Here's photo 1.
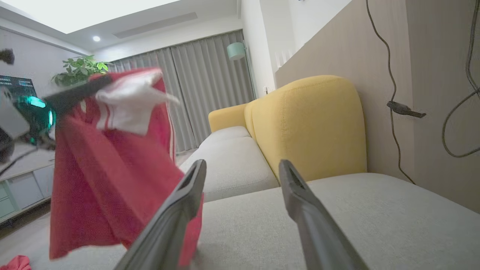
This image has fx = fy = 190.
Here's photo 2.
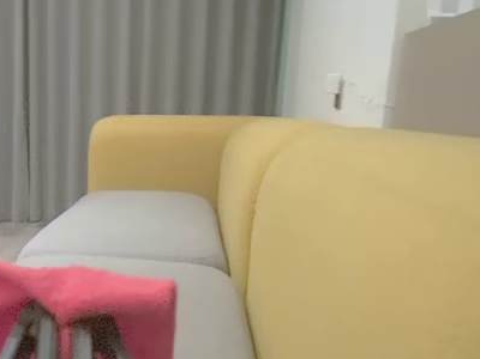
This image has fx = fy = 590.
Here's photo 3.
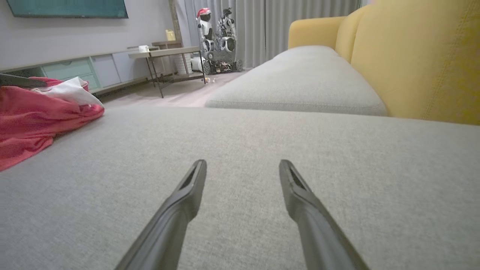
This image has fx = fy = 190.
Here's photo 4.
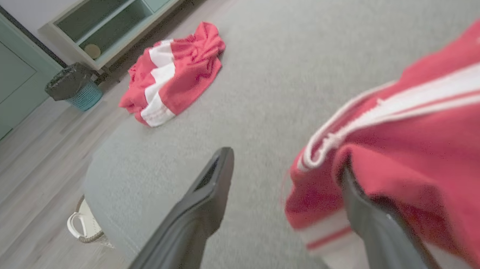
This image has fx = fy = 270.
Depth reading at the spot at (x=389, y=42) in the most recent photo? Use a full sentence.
In camera coordinates, the spot at (x=389, y=42) in the most recent photo has a depth of 0.22 m.
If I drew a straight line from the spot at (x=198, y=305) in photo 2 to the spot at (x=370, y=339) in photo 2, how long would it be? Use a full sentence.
The spot at (x=198, y=305) in photo 2 and the spot at (x=370, y=339) in photo 2 are 0.74 m apart.
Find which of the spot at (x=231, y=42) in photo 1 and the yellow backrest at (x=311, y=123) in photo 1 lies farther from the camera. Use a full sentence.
In terms of distance to the camera, between the spot at (x=231, y=42) in photo 1 and the yellow backrest at (x=311, y=123) in photo 1 the larger belongs to the spot at (x=231, y=42) in photo 1.
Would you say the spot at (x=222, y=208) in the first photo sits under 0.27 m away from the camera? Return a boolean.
False
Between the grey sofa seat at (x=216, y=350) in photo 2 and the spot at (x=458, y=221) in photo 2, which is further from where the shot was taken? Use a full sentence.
When the spot at (x=458, y=221) in photo 2 and the grey sofa seat at (x=216, y=350) in photo 2 are compared by camera distance, the farther is the grey sofa seat at (x=216, y=350) in photo 2.
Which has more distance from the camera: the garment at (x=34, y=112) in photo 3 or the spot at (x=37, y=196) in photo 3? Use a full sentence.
Looking at the spot at (x=37, y=196) in photo 3 and the garment at (x=34, y=112) in photo 3, the one further back is the garment at (x=34, y=112) in photo 3.
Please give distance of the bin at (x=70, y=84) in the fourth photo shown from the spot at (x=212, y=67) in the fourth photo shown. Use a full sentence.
From the bin at (x=70, y=84) in the fourth photo shown to the spot at (x=212, y=67) in the fourth photo shown it is 1.73 m.
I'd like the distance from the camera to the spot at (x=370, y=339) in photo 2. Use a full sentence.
Judging by eye, the spot at (x=370, y=339) in photo 2 is 0.43 m from the camera.
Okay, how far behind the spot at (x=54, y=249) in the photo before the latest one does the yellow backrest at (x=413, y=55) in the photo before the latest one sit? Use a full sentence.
The depth of the yellow backrest at (x=413, y=55) in the photo before the latest one minus the depth of the spot at (x=54, y=249) in the photo before the latest one comes out to 0.29 m.
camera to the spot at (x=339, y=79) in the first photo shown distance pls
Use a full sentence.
Along the camera's viewing axis, the spot at (x=339, y=79) in the first photo shown is 0.63 m out.
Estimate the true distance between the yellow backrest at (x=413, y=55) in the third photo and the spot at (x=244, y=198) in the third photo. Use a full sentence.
The real-world distance between the yellow backrest at (x=413, y=55) in the third photo and the spot at (x=244, y=198) in the third photo is approximately 0.56 m.
